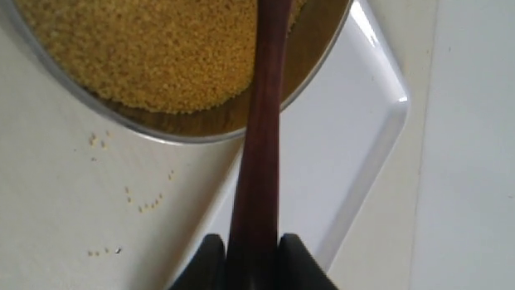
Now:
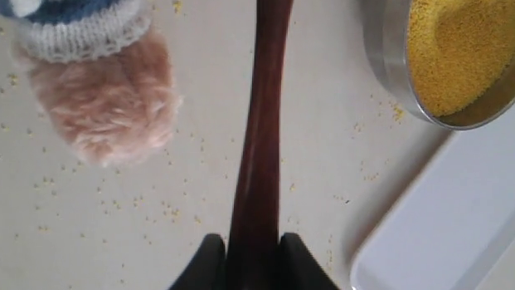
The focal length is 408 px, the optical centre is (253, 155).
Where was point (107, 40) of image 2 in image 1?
out of view
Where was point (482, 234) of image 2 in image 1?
[325, 211]
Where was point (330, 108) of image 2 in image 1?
[19, 125]
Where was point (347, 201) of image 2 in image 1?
[118, 250]
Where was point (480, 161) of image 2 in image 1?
[309, 133]
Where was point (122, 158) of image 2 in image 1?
out of view
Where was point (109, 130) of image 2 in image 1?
out of view
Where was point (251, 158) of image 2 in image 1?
moved
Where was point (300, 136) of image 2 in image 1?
out of view
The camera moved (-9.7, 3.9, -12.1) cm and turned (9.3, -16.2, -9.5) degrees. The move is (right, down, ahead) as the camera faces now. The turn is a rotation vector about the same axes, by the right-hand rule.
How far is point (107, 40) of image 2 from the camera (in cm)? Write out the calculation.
Match in image 1: out of view, so can't triangulate
Estimated depth ≈ 13.4 cm
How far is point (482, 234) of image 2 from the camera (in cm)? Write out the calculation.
Match in image 1: (325, 211)
Lens distortion: small
Without the rotation = (325, 211) rotated by (-9.3, 16.2, 9.5) degrees = (441, 313)
Parallax in y = 313 − 234 = 79 px
Pixels from centre = 313 − 155 = 158 px
Depth = (focal length × move down − pixels from centre × move ahead) / parallax = (408 × 3.9 − 158 × (-12.1)) / 79 = (1591.2 − (-1911.8)) / 79 = 3503 / 79 = 44.3 cm
